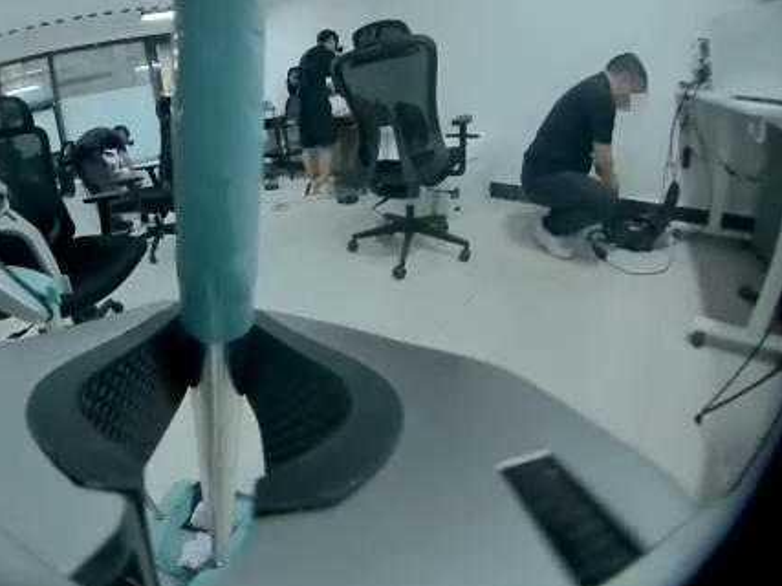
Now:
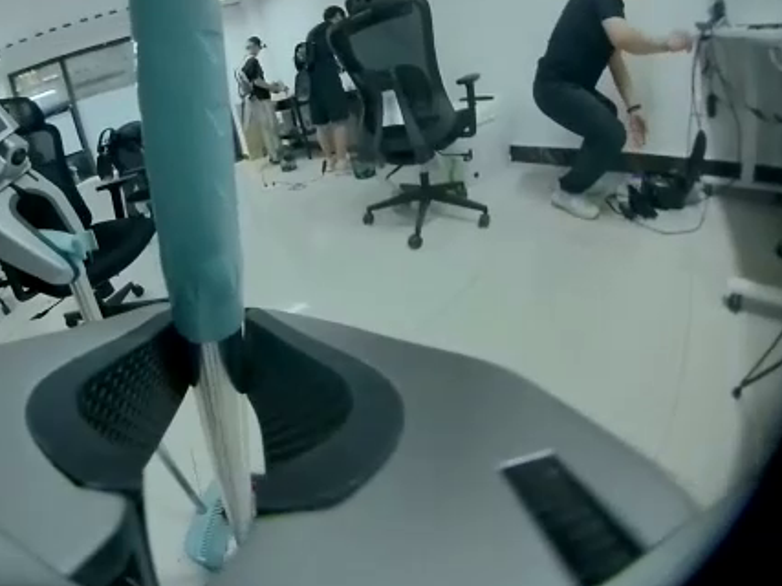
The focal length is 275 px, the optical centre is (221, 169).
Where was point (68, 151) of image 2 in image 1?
[53, 148]
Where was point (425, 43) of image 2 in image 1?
[428, 83]
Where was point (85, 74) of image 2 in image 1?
[71, 72]
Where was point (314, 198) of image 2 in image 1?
[297, 220]
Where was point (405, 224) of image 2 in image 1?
[389, 254]
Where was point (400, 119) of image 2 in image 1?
[395, 155]
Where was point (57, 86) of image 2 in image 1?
[42, 82]
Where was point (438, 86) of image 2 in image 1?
[434, 126]
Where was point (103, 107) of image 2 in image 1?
[85, 108]
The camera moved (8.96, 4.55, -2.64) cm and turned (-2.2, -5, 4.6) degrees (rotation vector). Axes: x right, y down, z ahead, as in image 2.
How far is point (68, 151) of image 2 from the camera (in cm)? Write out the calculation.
Same point in image 1: (53, 148)
Lens distortion: too large to triangulate
Depth by eye: about 415.1 cm
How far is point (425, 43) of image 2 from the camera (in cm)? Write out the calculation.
Same point in image 1: (428, 83)
Lens distortion: too large to triangulate
Depth by eye: about 90.8 cm
